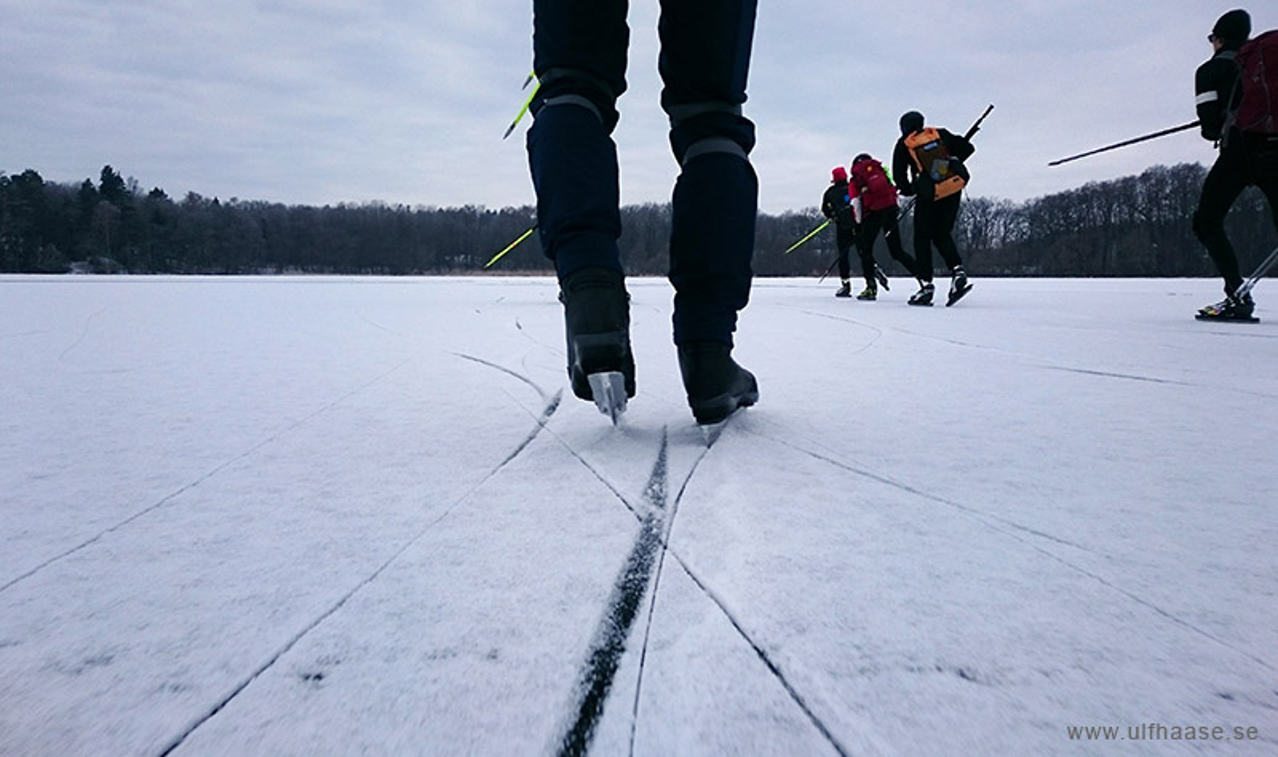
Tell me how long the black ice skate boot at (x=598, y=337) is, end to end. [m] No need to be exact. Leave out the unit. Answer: 0.3
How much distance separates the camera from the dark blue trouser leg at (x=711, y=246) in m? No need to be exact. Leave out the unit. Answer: 1.8
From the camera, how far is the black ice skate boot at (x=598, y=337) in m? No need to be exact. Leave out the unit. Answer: 1.7
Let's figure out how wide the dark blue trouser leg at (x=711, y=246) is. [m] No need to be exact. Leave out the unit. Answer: 0.2
